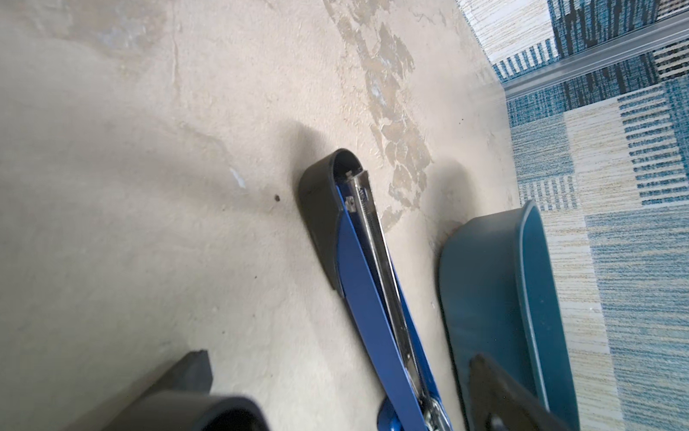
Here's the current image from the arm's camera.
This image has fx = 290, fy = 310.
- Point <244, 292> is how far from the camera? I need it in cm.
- ~12 centimeters
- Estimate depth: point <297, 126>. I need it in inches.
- ~6 inches
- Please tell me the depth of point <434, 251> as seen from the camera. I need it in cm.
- ~26 centimeters
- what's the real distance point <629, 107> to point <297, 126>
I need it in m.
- ~0.74 meters
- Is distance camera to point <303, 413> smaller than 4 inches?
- no
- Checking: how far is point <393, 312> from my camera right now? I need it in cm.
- ~15 centimeters
